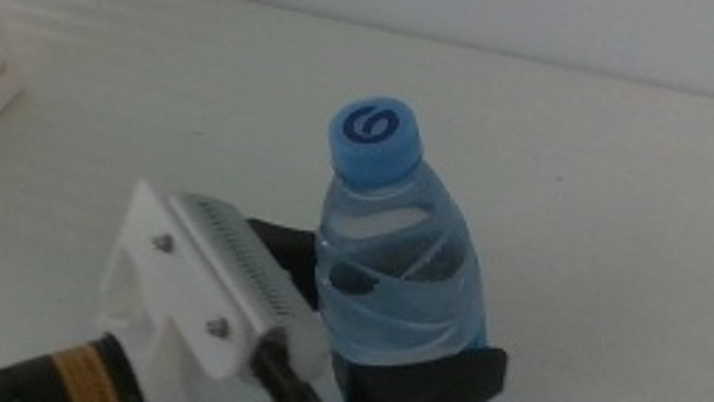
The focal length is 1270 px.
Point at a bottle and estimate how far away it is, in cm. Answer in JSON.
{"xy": [400, 285], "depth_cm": 46.1}
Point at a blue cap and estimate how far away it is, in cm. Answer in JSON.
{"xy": [375, 136], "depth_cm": 44.2}
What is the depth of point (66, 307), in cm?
63.4
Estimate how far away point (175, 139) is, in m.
0.712
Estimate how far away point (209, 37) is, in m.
0.775
